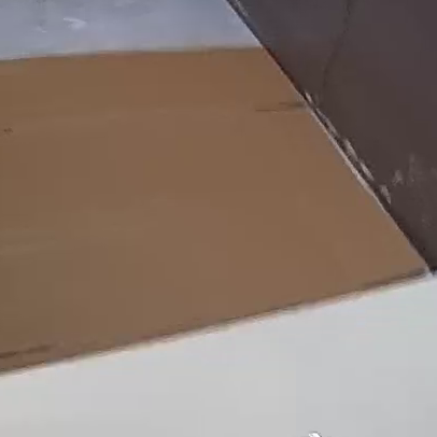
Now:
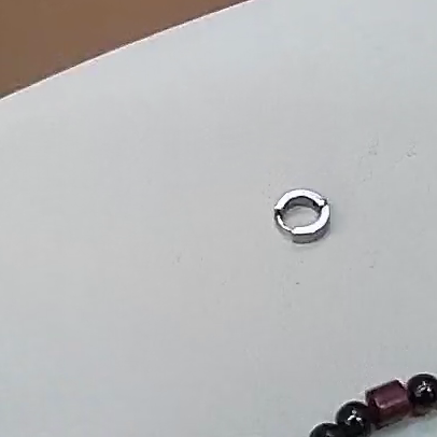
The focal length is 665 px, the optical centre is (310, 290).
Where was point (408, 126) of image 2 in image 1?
out of view
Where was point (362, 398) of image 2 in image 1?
out of view
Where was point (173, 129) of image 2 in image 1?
[310, 400]
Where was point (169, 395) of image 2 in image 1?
out of view
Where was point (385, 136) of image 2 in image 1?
out of view
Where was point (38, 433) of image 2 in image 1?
out of view
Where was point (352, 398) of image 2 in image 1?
out of view
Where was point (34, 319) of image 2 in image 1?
out of view
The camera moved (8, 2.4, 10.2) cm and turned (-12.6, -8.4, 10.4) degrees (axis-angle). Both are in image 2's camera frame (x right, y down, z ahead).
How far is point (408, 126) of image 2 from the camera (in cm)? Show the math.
In image 1: out of view, so can't triangulate
Depth by eye ≈ 17.7 cm
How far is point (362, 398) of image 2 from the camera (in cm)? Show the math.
In image 1: out of view, so can't triangulate
Depth by eye ≈ 13.8 cm
